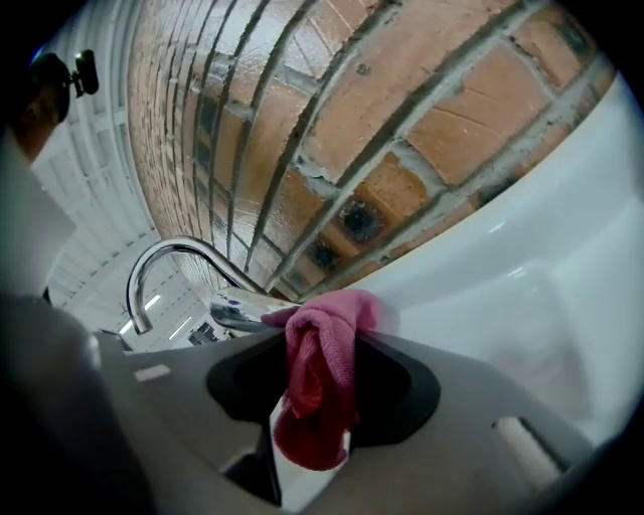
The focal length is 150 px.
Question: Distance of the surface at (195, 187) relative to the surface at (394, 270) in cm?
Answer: 36.7 centimeters.

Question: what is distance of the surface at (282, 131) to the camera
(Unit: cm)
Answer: 11.0 centimeters.

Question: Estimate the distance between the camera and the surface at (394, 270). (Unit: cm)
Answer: 13.2 centimeters.

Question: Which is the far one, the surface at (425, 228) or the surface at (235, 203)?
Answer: The surface at (235, 203).

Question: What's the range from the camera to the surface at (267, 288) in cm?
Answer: 31.2 centimeters.

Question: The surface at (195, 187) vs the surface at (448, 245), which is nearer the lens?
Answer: The surface at (448, 245).

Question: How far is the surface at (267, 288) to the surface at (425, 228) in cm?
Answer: 30.2 centimeters.

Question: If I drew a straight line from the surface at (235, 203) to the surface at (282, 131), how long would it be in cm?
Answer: 13.2 centimeters.

